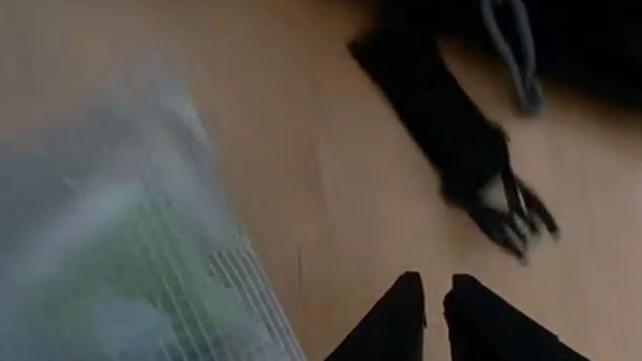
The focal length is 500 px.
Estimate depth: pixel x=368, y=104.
16.8 centimetres
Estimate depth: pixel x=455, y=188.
16.8 centimetres
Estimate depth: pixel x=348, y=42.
16.9 centimetres
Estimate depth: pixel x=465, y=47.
17.9 centimetres
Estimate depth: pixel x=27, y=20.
15.0 centimetres
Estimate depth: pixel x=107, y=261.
14.4 centimetres
